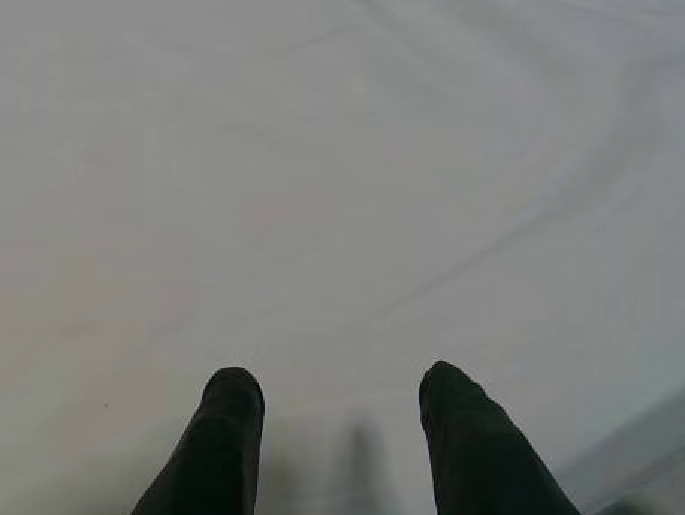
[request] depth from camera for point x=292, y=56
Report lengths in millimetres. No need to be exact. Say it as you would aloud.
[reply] Two hundred forty-nine millimetres
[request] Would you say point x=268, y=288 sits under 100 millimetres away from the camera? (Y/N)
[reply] N
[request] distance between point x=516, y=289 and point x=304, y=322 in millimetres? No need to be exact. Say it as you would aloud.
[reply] Seventy-two millimetres
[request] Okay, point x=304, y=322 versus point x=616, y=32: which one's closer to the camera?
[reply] Point x=304, y=322
